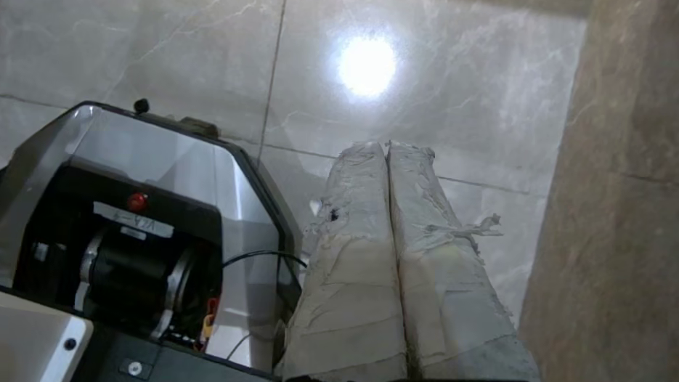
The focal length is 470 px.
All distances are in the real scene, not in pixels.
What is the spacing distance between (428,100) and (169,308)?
1.977 feet

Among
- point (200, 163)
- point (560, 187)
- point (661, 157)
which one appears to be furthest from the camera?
point (560, 187)

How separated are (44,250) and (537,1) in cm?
98.2

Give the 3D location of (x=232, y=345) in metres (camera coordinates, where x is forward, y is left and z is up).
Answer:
(0.751, 0.172, -0.246)

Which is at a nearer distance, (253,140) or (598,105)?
(598,105)

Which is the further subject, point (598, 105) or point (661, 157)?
point (598, 105)

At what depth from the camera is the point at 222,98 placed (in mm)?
937

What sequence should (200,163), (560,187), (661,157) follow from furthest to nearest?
(560,187) > (200,163) > (661,157)

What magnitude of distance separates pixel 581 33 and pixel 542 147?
0.226m

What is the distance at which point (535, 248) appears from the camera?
3.064ft

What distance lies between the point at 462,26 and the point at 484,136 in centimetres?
21.4

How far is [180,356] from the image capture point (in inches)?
17.97

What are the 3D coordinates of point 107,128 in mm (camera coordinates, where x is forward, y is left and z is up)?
(703, 348, 94)

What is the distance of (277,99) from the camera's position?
929 mm

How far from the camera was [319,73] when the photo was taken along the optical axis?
3.008 ft

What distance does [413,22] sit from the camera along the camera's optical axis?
0.892 m

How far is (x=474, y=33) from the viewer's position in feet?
2.913

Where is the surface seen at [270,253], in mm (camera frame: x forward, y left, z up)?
(735, 108, -97)

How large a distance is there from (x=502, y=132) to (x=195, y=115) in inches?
24.00

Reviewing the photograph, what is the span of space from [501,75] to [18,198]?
859 mm

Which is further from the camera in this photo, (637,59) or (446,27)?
(446,27)

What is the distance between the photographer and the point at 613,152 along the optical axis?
71.0cm

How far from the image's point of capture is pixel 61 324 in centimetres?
44.6
